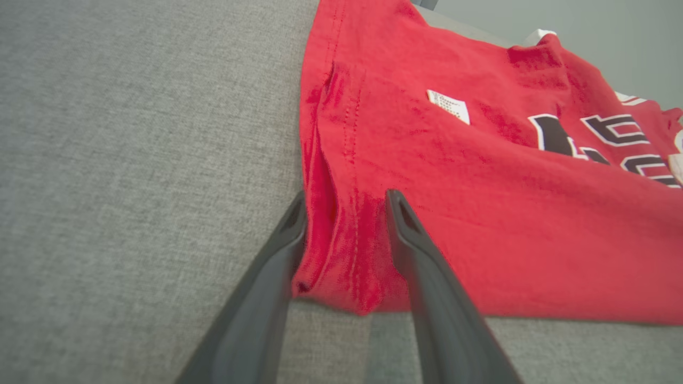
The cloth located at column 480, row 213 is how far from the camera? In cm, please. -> Roughly 12.0 cm from the viewpoint.
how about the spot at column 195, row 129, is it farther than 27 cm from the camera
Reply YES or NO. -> NO
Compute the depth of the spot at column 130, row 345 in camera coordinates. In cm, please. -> That's 6.8 cm.
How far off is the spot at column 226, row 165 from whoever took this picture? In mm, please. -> Roughly 102 mm.
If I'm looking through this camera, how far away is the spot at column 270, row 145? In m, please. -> I'd say 0.113 m.
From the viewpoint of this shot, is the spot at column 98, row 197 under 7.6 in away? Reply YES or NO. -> YES
